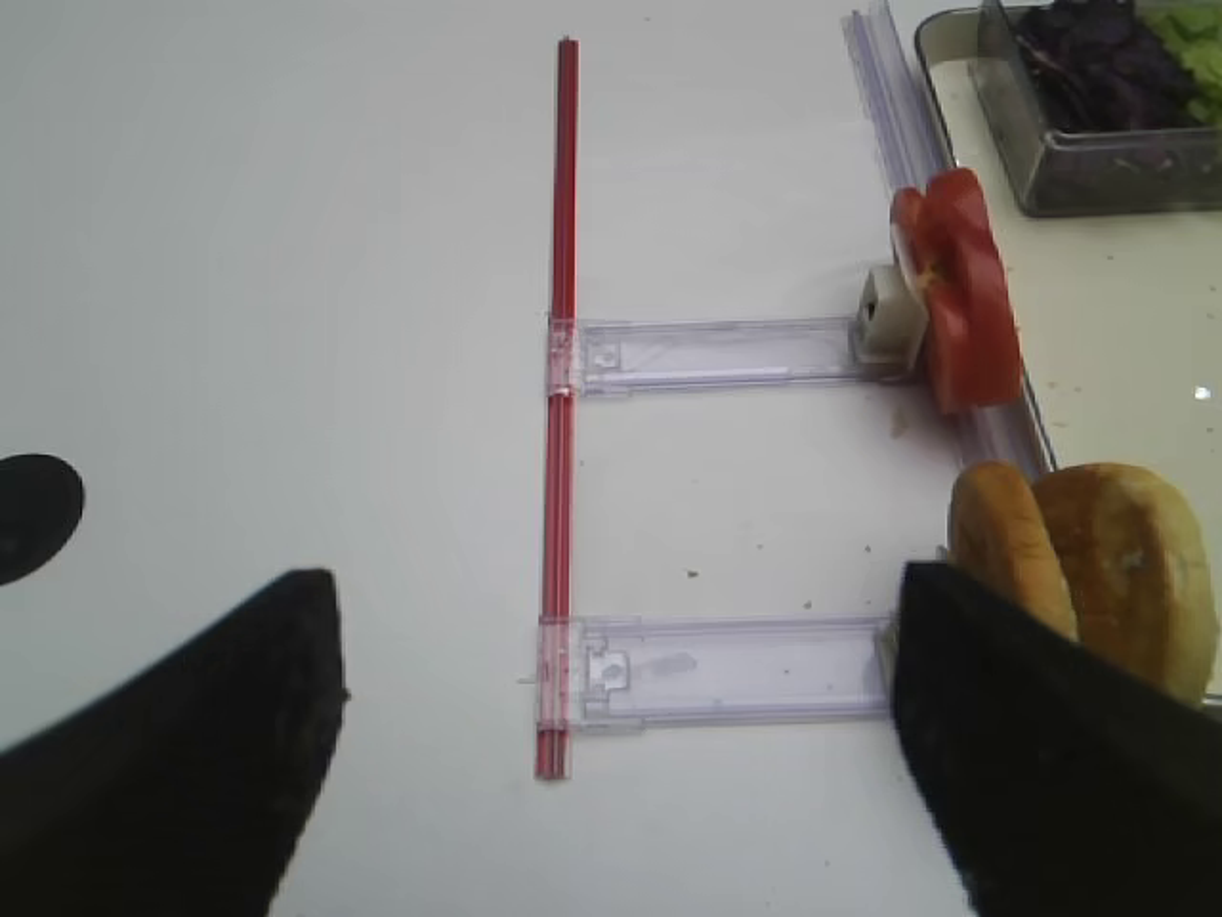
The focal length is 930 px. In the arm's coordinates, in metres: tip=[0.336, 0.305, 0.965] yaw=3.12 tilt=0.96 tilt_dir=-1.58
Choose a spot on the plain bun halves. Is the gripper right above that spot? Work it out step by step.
Plain bun halves: at (1098, 575)
Where the gripper would land: (619, 873)
Error right in the image ≈ 0.142 m
Error up in the image ≈ 0.068 m
Image right, in the arm's axes = (cos(yaw), sin(yaw)) = (cos(3.12), sin(3.12)) = (-1.000, 0.022)
Image up, in the arm's axes = (-sin(yaw), cos(yaw)) = (-0.022, -1.000)
Move = error right × image right + error up × image up = 0.142 × (-1.000, 0.022) + 0.068 × (-0.022, -1.000) = (-0.143, -0.065) m
Goal = tip + move = (0.336, 0.305) + (-0.143, -0.065) = (0.193, 0.240) m
Distance to move = √((-0.143)² + (-0.065)²) = 0.157 m
Lined up (within 0.02 m)? 0.157 ≥ 0.02, so no
